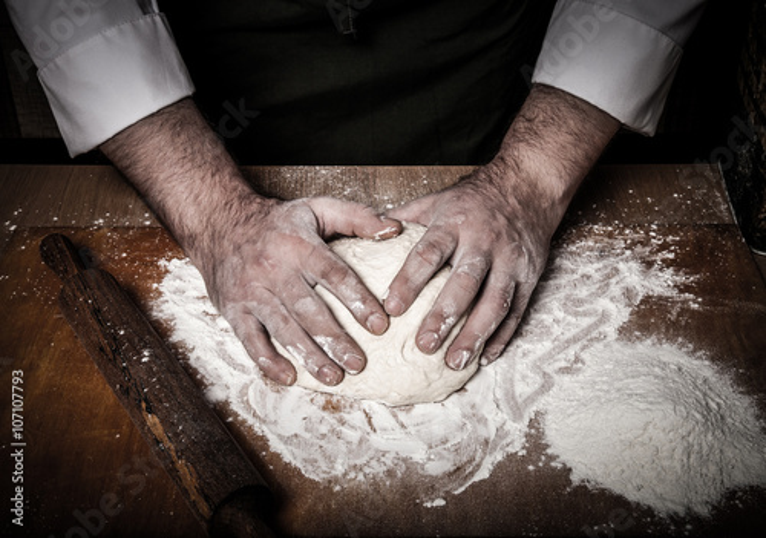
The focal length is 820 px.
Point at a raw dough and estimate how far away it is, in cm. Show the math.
Location: (399, 341)
Opposite edges: (373, 241), (403, 403)
Size in pixels = √((403 - 373)² + (403 - 241)²) = 165 px
Actual size ≈ 12.5 cm
Distance = focal length × actual size / size in pixels = 820 × 12.5 / 165 = 62.1 cm
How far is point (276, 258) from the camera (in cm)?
63.0
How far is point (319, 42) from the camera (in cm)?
84.2
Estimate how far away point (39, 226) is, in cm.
78.2
